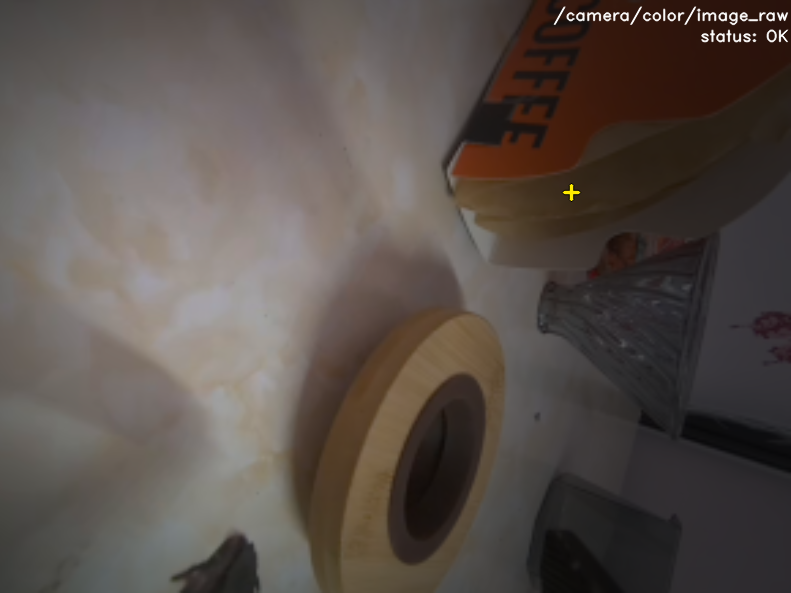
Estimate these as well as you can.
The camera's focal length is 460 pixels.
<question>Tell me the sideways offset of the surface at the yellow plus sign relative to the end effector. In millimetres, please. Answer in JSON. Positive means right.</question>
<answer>{"right_mm": 66}</answer>
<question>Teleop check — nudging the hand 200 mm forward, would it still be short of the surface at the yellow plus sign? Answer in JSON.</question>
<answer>{"estimate": false}</answer>
